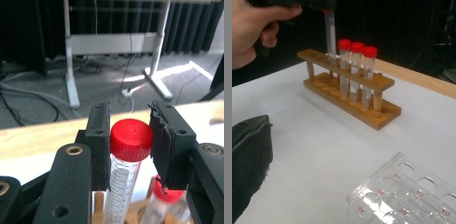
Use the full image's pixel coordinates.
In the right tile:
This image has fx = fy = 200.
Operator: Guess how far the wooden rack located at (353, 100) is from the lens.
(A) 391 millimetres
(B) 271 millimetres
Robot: (A)
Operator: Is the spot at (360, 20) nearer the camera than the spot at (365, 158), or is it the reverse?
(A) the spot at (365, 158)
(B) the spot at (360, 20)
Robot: (A)
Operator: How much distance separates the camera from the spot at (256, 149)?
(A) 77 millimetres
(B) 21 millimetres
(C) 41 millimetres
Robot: (A)
